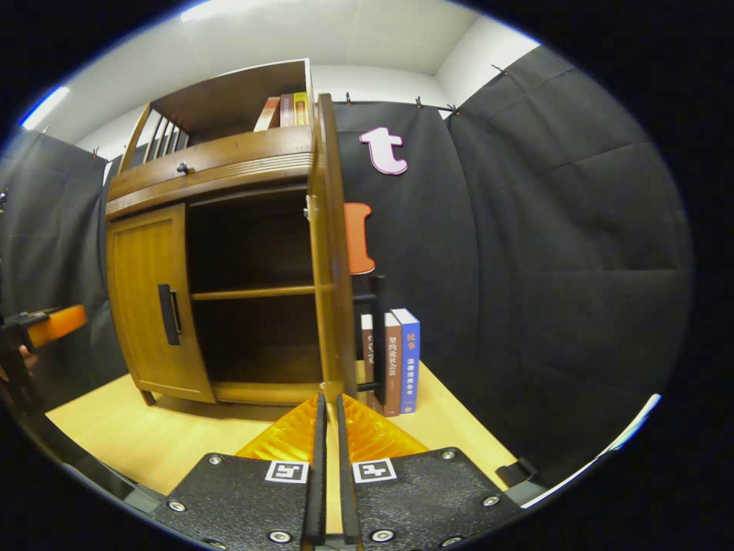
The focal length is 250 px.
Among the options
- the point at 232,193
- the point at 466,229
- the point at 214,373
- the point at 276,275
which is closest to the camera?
the point at 232,193

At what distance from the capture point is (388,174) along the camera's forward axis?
3.172ft

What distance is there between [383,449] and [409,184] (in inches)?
41.68

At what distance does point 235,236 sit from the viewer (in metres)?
0.777

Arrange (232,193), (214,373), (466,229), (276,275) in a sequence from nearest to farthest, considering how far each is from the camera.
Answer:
1. (232,193)
2. (214,373)
3. (276,275)
4. (466,229)

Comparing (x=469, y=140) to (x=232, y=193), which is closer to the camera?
(x=232, y=193)

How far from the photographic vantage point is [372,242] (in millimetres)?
961

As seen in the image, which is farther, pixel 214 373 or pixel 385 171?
pixel 385 171

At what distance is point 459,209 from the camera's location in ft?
3.269

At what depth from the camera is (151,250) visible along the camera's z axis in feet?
1.268

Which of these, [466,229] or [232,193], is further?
[466,229]

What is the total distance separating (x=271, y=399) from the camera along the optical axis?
47.5cm

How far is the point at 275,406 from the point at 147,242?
0.604 m

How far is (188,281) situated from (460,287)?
97.8cm

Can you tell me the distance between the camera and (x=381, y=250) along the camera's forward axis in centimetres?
96.7

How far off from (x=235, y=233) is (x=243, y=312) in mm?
342

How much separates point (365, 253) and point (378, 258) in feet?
0.186

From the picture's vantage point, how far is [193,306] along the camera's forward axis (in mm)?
427

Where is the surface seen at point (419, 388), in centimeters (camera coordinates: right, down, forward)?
(17.3, 38.0, 65.7)

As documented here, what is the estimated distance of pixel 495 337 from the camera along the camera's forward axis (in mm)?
940

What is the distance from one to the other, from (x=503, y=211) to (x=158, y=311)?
1223mm

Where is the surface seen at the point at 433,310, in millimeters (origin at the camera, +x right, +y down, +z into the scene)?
(287, 163, 998)

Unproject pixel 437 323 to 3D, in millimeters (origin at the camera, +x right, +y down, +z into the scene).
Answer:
(309, 227, 1001)
